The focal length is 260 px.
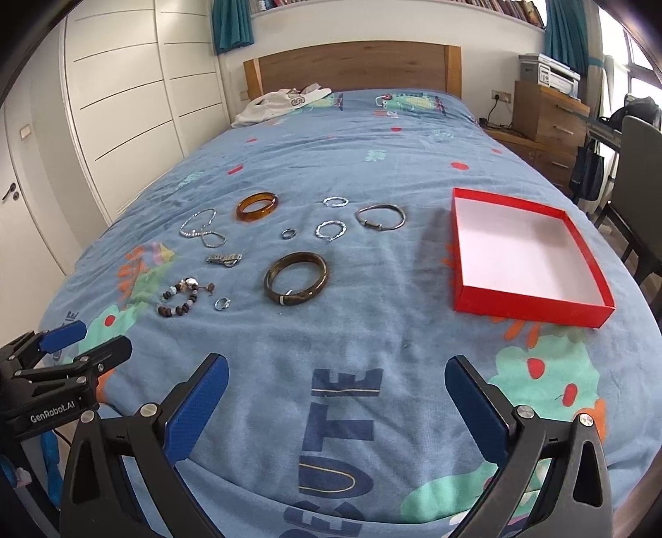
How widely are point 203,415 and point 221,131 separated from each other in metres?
2.191

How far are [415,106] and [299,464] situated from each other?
1471mm

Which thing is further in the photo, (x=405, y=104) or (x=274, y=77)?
(x=274, y=77)

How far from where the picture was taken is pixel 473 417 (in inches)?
2.76

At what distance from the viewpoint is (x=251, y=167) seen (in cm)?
56.6

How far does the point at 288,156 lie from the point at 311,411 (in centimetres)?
59.9

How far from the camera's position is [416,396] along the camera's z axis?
18.2cm

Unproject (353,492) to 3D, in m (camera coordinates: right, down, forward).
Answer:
(0.012, 0.157, 0.143)

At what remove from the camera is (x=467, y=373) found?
0.263ft

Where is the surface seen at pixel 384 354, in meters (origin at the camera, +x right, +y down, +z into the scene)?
(0.041, 0.062, 0.212)

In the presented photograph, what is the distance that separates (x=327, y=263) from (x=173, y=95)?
5.592 ft

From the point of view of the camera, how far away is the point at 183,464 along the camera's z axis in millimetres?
156

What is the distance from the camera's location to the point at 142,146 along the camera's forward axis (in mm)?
932

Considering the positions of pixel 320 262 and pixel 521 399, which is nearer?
pixel 521 399

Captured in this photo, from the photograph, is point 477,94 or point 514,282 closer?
point 514,282

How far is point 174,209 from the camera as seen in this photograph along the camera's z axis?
47.5 cm

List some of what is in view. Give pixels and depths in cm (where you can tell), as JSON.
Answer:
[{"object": "dark brown bangle", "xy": [296, 277]}, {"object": "wooden dresser", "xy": [546, 120]}, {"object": "silver cuff", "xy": [381, 216], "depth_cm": 35.0}]

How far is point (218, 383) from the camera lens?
9.1 centimetres
